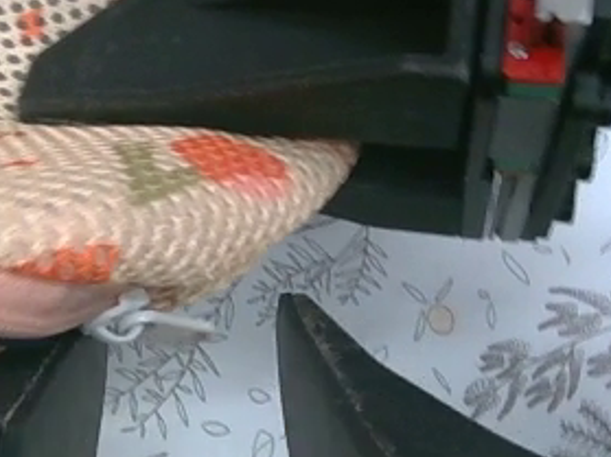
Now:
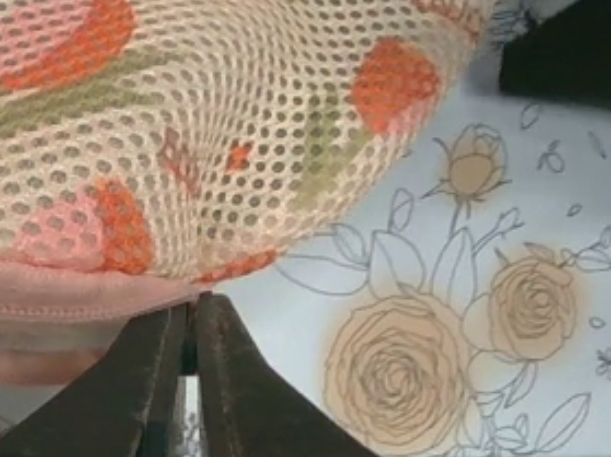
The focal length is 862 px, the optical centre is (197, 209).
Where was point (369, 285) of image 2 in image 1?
out of view
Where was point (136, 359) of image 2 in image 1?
on the gripper
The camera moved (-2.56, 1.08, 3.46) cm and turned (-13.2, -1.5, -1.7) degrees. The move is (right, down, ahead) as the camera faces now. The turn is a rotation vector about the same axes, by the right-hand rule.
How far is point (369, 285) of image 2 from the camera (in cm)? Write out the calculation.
Same point in image 1: out of view, so can't triangulate
Estimated depth ≈ 20.1 cm
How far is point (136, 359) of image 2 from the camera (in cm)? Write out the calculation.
Same point in image 1: it moves with the camera, so can't triangulate
Estimated depth ≈ 11.0 cm
